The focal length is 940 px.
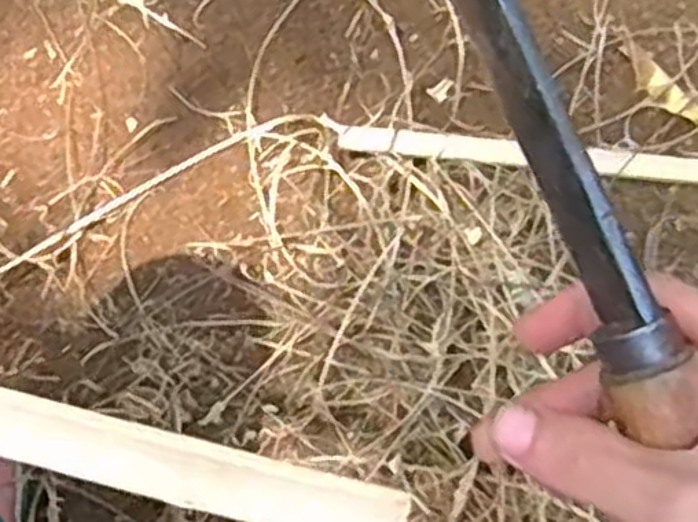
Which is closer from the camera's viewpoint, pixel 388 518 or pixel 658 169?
pixel 388 518

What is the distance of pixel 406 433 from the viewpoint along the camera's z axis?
2.433 feet

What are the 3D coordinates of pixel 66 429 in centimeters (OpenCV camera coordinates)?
(-8.3, 4.9, 28.0)

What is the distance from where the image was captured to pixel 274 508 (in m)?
0.282

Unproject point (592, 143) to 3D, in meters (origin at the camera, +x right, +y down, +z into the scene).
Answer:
(0.220, -0.106, 0.847)

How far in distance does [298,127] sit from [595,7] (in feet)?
0.978

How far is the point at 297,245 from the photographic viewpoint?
810 millimetres

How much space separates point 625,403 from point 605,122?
615mm

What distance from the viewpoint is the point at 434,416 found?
745 millimetres

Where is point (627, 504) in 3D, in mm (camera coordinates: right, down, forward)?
(74, 65, 258)

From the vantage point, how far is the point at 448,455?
739 millimetres

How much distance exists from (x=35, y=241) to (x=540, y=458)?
0.628 m

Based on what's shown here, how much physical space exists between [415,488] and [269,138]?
32.9cm

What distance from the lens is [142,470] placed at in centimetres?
28.2

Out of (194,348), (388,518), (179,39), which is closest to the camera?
(388,518)

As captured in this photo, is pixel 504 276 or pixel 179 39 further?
pixel 179 39

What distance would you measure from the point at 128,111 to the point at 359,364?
12.59 inches

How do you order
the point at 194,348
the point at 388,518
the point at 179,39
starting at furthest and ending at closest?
the point at 179,39
the point at 194,348
the point at 388,518

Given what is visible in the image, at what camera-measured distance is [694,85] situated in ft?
2.778

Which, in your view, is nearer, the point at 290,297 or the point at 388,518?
the point at 388,518

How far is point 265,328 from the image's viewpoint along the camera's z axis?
78.7 cm

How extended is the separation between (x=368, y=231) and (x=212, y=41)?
24.8 centimetres

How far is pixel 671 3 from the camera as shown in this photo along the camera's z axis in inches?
34.25
